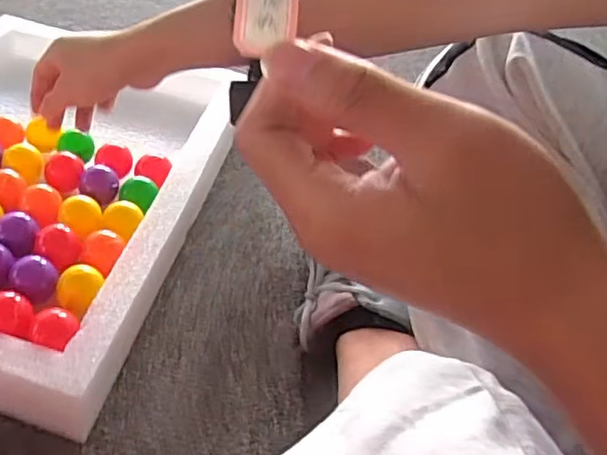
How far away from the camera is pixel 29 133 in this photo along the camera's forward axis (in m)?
0.54

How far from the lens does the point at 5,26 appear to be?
2.152ft

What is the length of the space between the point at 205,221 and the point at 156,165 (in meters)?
0.08

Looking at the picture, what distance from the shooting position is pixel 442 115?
0.558ft

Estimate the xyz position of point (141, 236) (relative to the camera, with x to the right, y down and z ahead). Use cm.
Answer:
(-13.2, 0.8, 47.2)

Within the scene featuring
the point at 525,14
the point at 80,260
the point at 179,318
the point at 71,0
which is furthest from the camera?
the point at 71,0

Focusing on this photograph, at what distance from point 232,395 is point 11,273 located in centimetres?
19.3

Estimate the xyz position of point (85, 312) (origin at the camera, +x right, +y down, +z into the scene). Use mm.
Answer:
(-158, 62, 418)

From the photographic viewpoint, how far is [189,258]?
553mm

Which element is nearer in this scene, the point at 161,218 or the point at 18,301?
the point at 18,301

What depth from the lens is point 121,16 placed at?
85.5 cm

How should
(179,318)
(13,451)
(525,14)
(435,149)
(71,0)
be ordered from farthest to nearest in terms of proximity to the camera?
(71,0) > (179,318) > (13,451) > (525,14) > (435,149)

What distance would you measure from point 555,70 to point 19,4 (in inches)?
29.76

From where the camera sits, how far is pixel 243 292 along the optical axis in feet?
1.76

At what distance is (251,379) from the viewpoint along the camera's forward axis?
47.8 cm

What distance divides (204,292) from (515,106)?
0.940 feet

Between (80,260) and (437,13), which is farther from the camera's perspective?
(80,260)

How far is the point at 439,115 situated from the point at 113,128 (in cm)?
49.7

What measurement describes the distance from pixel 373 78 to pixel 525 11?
0.20 m

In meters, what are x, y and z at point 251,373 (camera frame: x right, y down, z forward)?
(-0.043, 0.116, 0.481)

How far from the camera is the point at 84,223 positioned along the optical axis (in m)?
0.48

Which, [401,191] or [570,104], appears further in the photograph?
[570,104]

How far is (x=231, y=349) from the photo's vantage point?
49.3 centimetres
